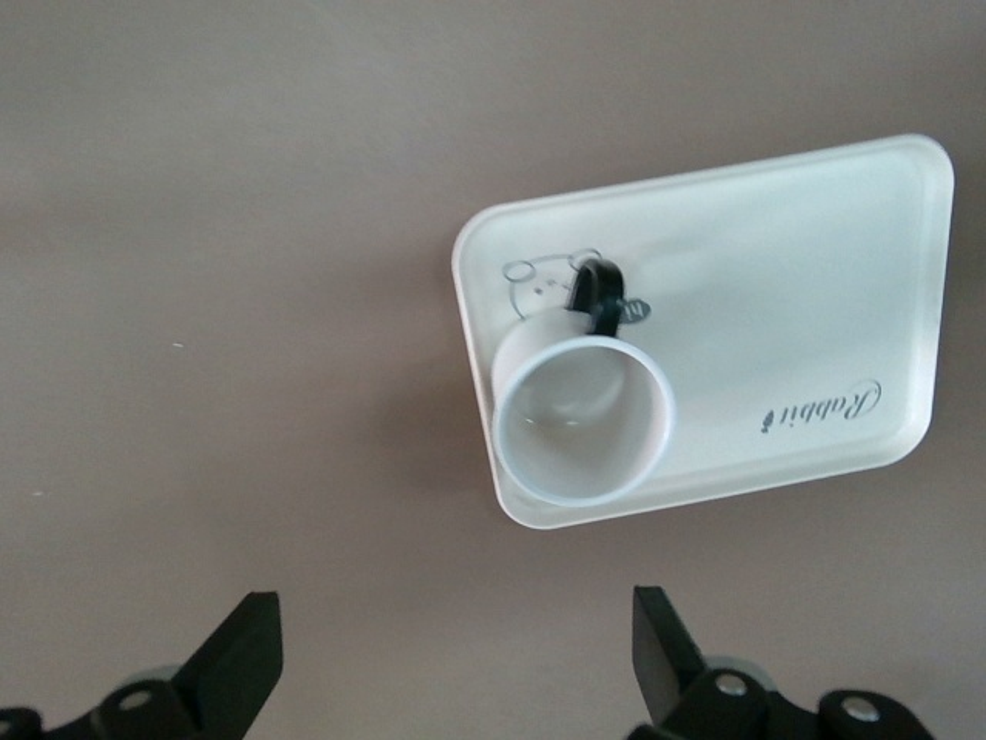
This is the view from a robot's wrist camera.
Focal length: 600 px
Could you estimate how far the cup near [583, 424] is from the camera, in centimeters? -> The camera is 39.6 centimeters from the cup near [583, 424].
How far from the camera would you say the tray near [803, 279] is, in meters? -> The camera is 0.380 meters from the tray near [803, 279].
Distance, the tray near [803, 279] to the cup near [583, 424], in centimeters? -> Roughly 16.9 centimeters.
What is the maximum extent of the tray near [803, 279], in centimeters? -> It's about 31.5 centimeters long.
